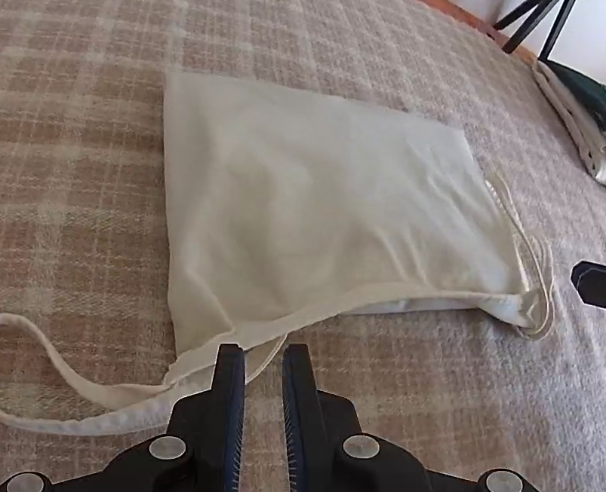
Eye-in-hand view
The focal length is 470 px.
- How distant is the surface at (339, 159) from the plaid blanket at (8, 160)? (Unit: inches) Round it.
= 7
- How distant is the surface at (506, 66) from the surface at (452, 94)? (Unit: inches) Round it.
= 8
- How distant is the surface at (540, 264) from the surface at (401, 239)? (Unit: inches) Round it.
= 6
- How distant is the surface at (348, 322) from the surface at (421, 487)? (Unit: inches) Round it.
= 6
- If I'm looking through this camera, how far away is the surface at (401, 239)? (Unit: inches) Round it.
= 9
- what is distance of the surface at (506, 66) to the camera
(Unit: inches) Round it.
= 21
- Give the depth of the plaid blanket at (8, 160) relative to the camera. (Unit: inches) Round it.
= 7
- What's the camera's distance to the surface at (452, 94)? (Unit: inches) Round it.
= 16
